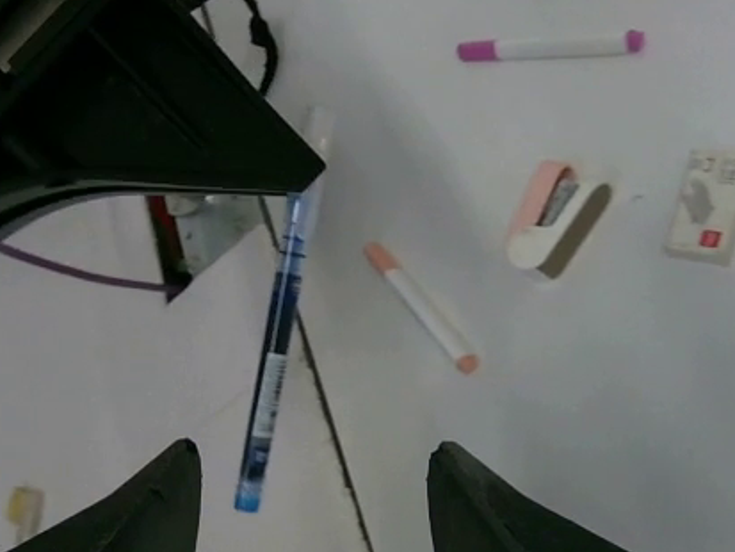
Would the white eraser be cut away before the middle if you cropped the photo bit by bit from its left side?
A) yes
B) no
B
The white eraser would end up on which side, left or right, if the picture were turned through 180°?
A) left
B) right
A
